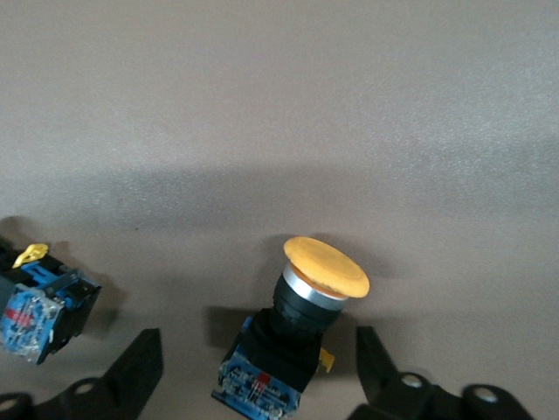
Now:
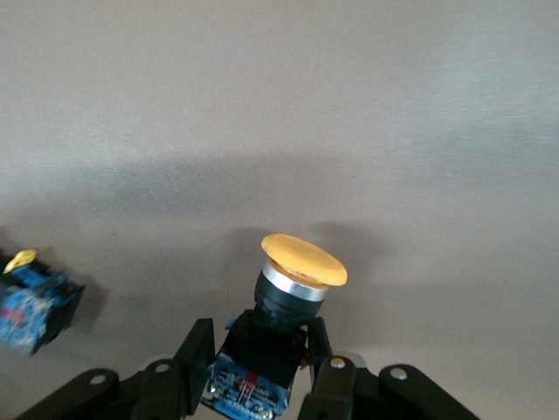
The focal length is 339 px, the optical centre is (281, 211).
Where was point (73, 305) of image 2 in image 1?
[87, 308]
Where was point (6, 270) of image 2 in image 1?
[15, 265]
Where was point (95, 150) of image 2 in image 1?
[118, 133]
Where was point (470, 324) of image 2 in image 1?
[556, 344]
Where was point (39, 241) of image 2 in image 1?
[52, 234]
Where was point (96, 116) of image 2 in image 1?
[121, 94]
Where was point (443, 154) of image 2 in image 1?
[527, 139]
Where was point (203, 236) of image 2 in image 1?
[238, 232]
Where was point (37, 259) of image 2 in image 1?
[48, 254]
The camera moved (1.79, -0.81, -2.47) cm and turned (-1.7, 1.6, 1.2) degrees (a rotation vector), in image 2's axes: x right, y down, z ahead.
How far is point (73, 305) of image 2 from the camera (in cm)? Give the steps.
Same point in image 1: (87, 308)
Lens distortion: small
Without the rotation = (87, 308) rotated by (1.7, -1.6, -1.2) degrees = (78, 303)
Disparity in x = 78 - 73 = 5 px, too small to triangulate
Depth by eye: about 19.9 cm
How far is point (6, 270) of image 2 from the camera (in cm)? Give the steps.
Same point in image 1: (15, 265)
Lens distortion: small
Without the rotation = (15, 265) rotated by (1.7, -1.6, -1.2) degrees = (2, 262)
Disparity in y = 262 - 270 = -8 px, too small to triangulate
Depth by eye: about 18.2 cm
